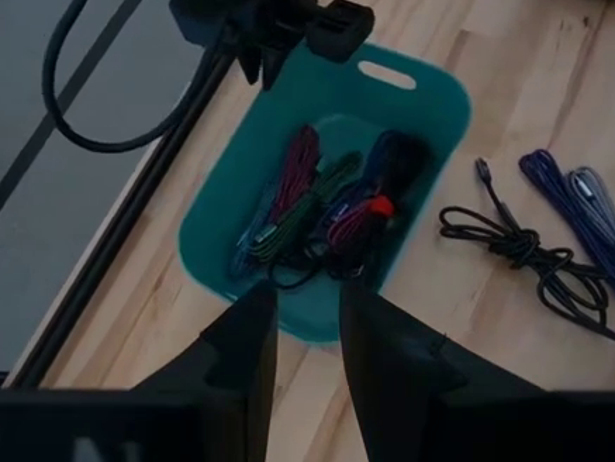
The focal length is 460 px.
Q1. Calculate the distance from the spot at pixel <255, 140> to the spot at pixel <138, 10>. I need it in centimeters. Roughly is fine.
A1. 158 centimeters

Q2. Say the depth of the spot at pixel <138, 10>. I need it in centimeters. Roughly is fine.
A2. 171 centimeters

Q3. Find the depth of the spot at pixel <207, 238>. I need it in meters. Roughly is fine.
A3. 0.45 meters

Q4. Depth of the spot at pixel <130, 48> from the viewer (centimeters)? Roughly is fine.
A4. 166 centimeters

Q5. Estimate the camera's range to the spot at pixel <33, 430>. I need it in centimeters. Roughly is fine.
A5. 3 centimeters

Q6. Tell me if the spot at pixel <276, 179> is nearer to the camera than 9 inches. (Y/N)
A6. N

